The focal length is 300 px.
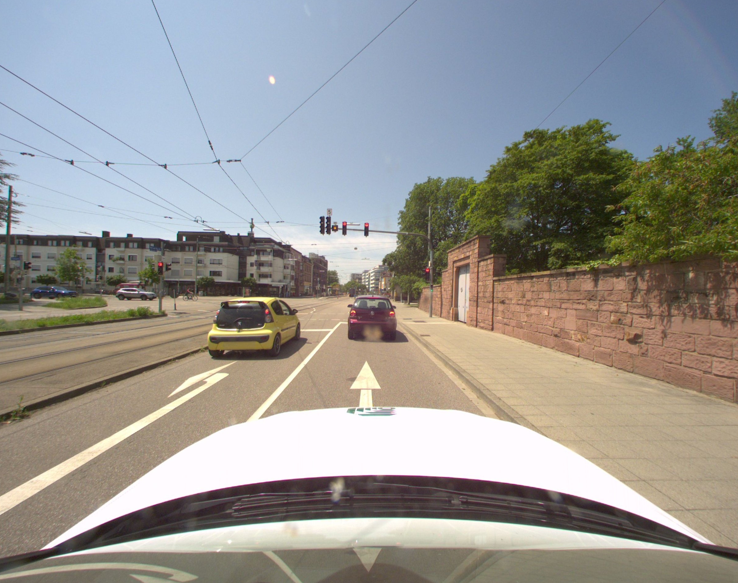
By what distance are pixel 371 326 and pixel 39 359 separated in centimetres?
776

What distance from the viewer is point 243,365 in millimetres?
6456

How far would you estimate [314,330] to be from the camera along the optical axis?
11.8 m

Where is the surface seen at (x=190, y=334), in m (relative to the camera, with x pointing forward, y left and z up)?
(10.48, 6.31, -1.49)

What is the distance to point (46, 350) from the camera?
7.11 meters

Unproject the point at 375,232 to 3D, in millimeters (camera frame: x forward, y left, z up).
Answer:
(19327, -387, 3779)

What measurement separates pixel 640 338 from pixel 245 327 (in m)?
7.76

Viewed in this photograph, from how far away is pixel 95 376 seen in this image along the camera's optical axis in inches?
199

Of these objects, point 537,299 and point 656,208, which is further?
point 537,299

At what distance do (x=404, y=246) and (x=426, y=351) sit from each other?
2483cm

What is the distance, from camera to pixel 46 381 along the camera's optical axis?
480 cm

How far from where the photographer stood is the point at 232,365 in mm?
6501

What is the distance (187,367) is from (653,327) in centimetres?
854

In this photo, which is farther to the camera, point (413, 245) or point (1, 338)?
point (413, 245)

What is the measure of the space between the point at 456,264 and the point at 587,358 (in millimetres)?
9968

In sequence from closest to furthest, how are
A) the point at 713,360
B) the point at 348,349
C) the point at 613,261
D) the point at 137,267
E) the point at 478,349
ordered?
the point at 713,360
the point at 613,261
the point at 478,349
the point at 348,349
the point at 137,267

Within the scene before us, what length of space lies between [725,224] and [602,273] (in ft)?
7.44

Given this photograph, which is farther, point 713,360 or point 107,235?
point 107,235

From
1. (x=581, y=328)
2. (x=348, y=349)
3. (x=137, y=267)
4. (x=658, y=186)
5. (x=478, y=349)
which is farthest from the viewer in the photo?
(x=137, y=267)

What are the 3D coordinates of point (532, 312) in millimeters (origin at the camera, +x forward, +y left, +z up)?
(8446, -4599, -577)

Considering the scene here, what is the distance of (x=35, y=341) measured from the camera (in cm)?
833

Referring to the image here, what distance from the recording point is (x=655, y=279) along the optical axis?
4858mm

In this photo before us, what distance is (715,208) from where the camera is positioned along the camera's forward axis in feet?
13.5
